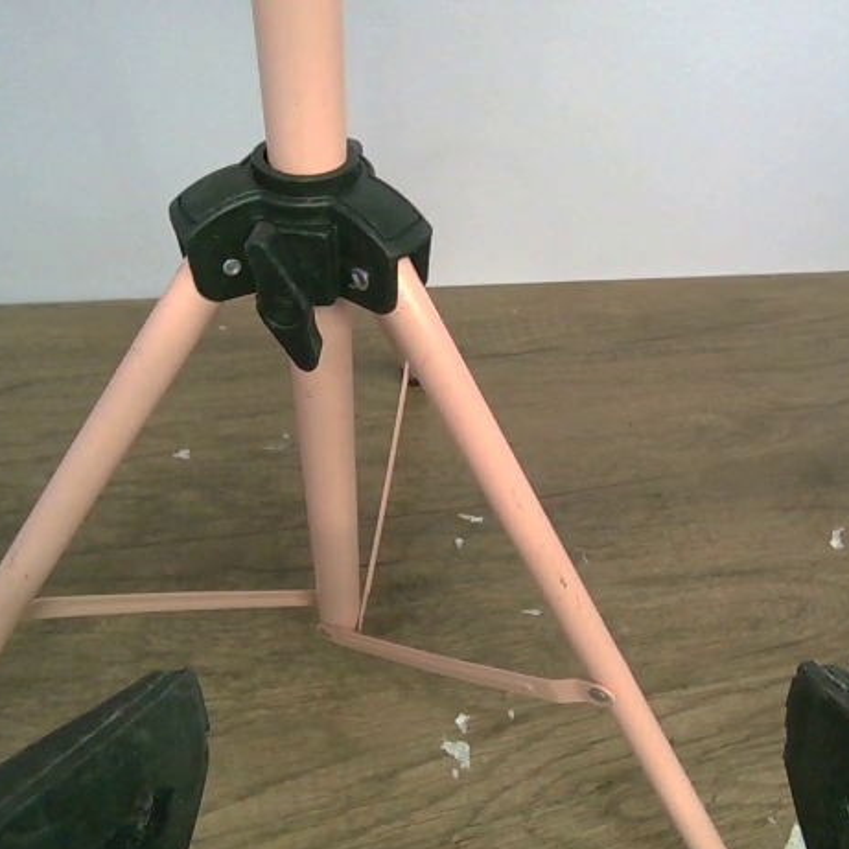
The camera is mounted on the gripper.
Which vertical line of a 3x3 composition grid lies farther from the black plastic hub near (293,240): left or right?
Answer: Right
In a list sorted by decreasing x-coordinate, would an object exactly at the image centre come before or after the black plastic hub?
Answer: Before
